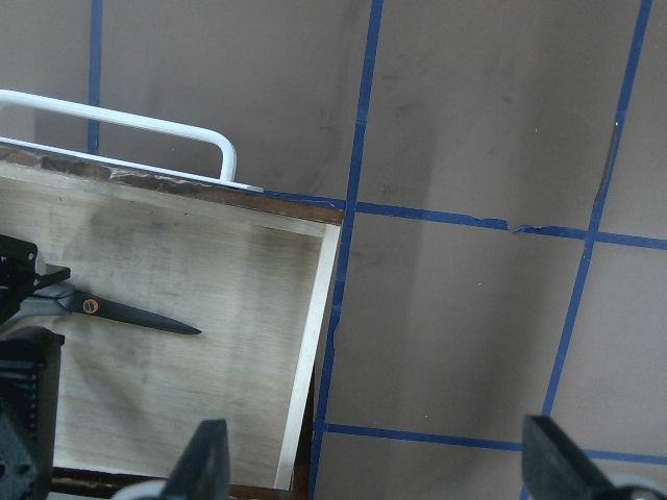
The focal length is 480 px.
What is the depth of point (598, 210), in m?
0.467
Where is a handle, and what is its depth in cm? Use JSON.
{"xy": [15, 98], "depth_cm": 30.5}
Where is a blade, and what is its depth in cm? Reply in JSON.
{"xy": [81, 302], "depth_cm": 34.4}
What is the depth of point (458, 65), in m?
0.435
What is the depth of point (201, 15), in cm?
42.3
